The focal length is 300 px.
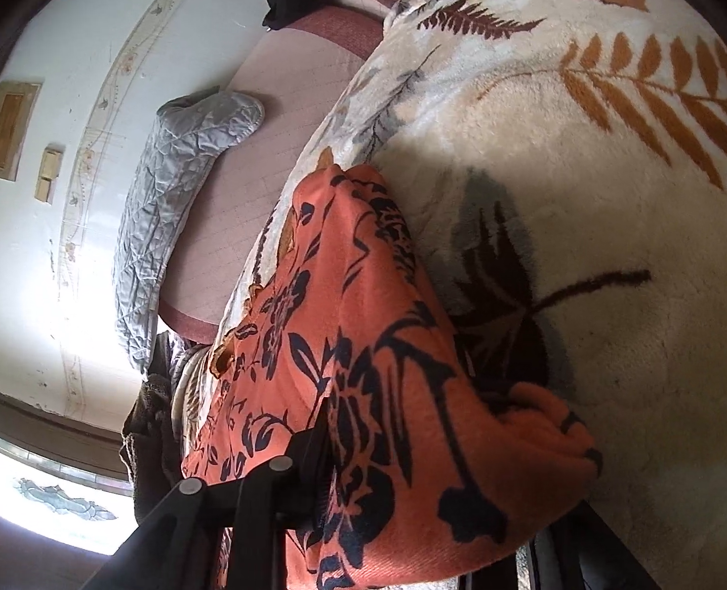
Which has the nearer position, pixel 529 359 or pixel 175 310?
pixel 529 359

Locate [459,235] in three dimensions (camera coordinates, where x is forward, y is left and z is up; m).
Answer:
(0.123, -0.041, 0.026)

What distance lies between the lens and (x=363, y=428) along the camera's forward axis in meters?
0.073

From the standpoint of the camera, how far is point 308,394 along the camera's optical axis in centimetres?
12.5

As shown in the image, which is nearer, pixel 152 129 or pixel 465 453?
pixel 465 453

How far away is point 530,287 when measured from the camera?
0.291 feet

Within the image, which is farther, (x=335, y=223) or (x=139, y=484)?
(x=139, y=484)

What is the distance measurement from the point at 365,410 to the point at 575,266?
76 millimetres

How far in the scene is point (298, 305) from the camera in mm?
151

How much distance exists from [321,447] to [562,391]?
0.241 ft

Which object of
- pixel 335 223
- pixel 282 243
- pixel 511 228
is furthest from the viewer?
pixel 282 243

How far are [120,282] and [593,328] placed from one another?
2.275ft

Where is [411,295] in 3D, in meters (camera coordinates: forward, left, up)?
(0.091, -0.015, 0.000)

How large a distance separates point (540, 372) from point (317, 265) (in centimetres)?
11.0

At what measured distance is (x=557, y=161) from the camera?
83mm

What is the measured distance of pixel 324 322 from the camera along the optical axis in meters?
0.128

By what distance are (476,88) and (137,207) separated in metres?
0.557

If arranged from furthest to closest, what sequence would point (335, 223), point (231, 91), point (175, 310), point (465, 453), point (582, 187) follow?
point (175, 310) > point (231, 91) > point (335, 223) > point (582, 187) > point (465, 453)

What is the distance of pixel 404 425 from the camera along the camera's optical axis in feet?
0.205

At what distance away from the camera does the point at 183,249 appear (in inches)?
20.23

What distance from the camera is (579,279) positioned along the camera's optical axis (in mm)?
74

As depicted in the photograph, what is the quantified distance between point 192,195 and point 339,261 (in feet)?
1.517

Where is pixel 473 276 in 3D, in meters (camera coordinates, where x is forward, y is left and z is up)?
(0.111, -0.042, 0.007)
